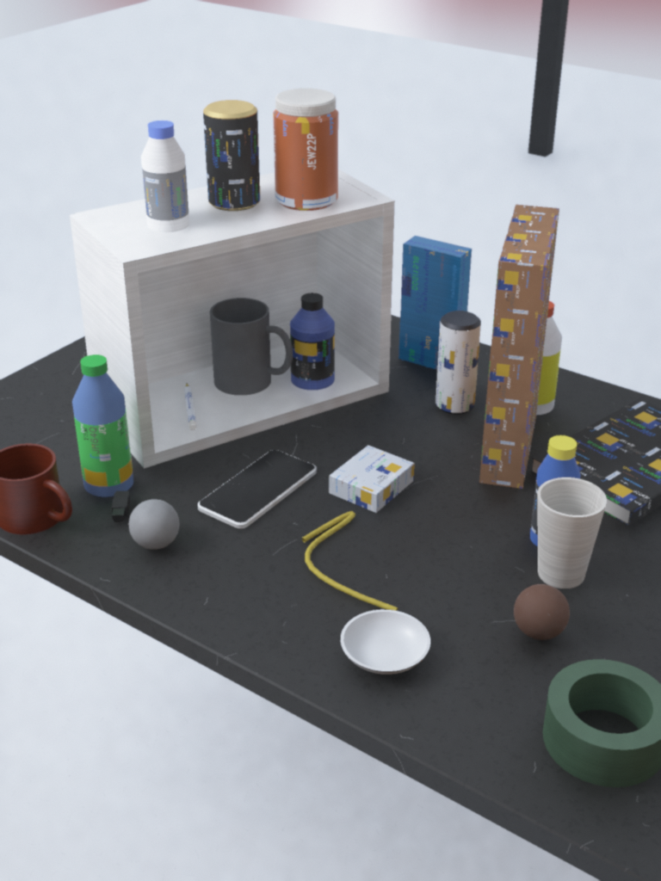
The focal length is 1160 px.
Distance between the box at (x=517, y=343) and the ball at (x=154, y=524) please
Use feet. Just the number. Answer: 1.5
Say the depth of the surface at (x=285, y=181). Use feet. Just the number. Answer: 4.7
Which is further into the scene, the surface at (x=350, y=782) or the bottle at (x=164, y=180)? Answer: surface at (x=350, y=782)
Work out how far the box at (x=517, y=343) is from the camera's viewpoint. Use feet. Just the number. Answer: 4.3
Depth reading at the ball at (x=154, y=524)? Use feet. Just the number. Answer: 4.2
